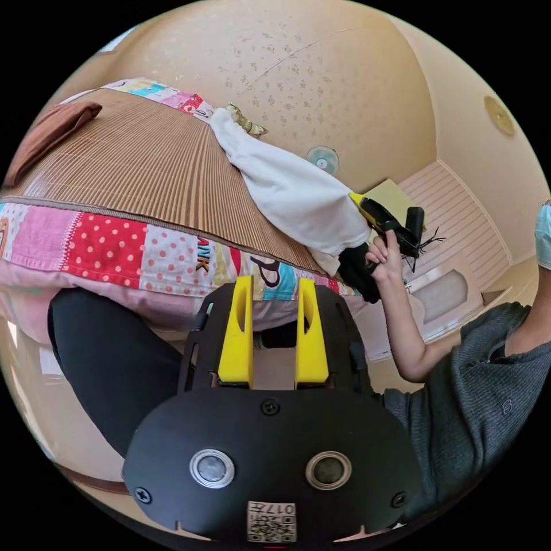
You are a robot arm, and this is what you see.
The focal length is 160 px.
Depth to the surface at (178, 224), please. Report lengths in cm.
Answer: 23.2 cm
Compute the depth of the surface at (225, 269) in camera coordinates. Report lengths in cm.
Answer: 27.8 cm
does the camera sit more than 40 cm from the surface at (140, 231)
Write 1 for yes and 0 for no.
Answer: 0
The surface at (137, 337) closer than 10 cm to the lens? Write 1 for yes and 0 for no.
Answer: 0
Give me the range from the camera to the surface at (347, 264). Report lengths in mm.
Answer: 819 mm
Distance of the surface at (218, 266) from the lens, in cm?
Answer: 26.9 cm
